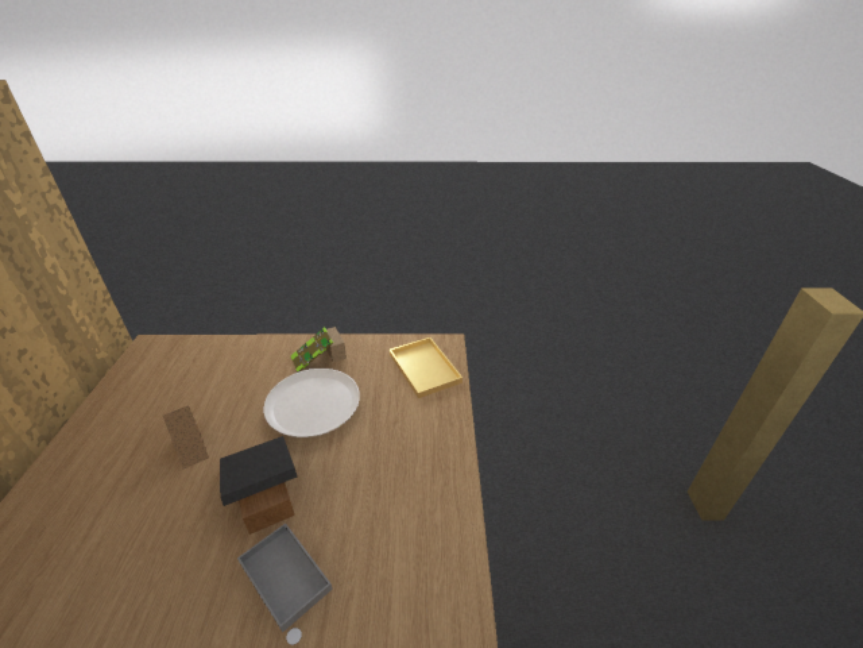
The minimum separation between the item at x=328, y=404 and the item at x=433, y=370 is 0.106 m.
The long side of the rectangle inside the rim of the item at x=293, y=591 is 0.121 m.
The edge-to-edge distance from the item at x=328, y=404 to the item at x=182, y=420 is 0.114 m.
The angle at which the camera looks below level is 36 deg.
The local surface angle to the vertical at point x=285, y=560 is 90 deg.
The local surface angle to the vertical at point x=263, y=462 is 65 deg.
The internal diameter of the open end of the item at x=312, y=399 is 0.187 m.
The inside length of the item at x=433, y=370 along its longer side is 0.151 m.
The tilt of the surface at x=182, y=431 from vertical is 51 deg.
